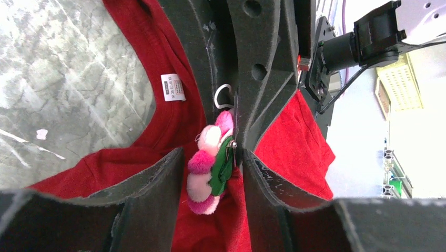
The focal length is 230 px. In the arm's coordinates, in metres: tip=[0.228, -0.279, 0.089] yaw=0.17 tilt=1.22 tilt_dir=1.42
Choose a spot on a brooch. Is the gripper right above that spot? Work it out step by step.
Brooch: pixel (207, 162)
Going straight down, the gripper lands at: (213, 153)
Offset right in the picture ≈ -0.016 m
Offset up in the picture ≈ -0.006 m
Picture right, in the arm's axes = (cos(yaw), sin(yaw)) = (cos(0.17), sin(0.17)) = (0.986, 0.169)
Picture up, in the arm's axes = (-sin(yaw), cos(yaw)) = (-0.169, 0.986)
Move = offset right × picture right + offset up × picture up = -0.016 × (0.986, 0.169) + (-0.006) × (-0.169, 0.986) = (-0.015, -0.009) m
Target = tip + move = (0.228, -0.279) + (-0.015, -0.009) = (0.213, -0.288) m
Distance to move = √((-0.015)² + (-0.009)²) = 0.017 m
Lined up (within 0.02 m)? 0.017 < 0.02, so yes
